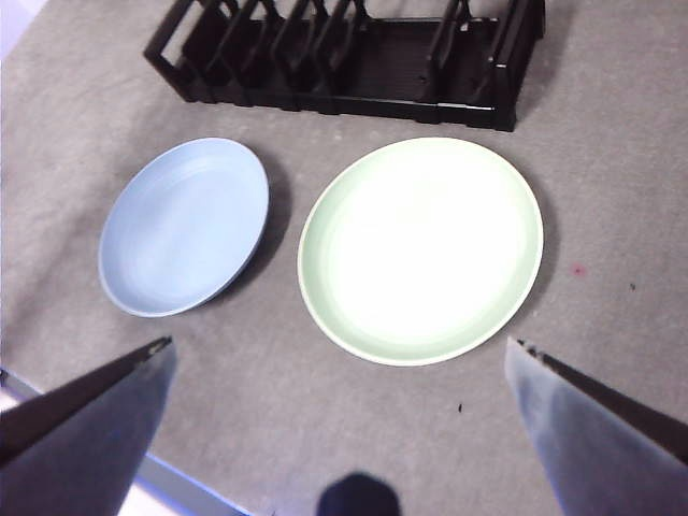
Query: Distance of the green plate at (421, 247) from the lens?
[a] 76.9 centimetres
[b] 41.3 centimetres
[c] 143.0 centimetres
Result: [b]
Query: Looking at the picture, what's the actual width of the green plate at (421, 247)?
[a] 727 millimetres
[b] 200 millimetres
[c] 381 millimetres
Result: [b]
